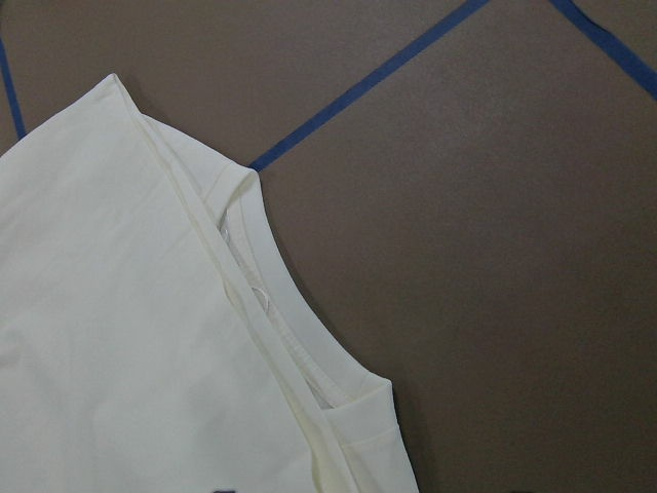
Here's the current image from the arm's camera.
What's the depth of the surface at (332, 140) in this frame?
1) 36mm 2) 151mm 3) 312mm 4) 73mm
3
What's the camera depth reading for the surface at (229, 448)?
1) 278mm 2) 423mm
1
How far does the surface at (139, 274) lie from the point of view of this shot?
1) 124mm 2) 339mm 3) 205mm
2
From this vantage point, how far off is the surface at (384, 466)?
1) 245mm 2) 56mm 3) 117mm
1
How far does the camera sit from the surface at (357, 444)?
1) 253mm 2) 141mm 3) 79mm 4) 452mm
1
Range to the surface at (627, 143)?
1) 461mm 2) 244mm
2
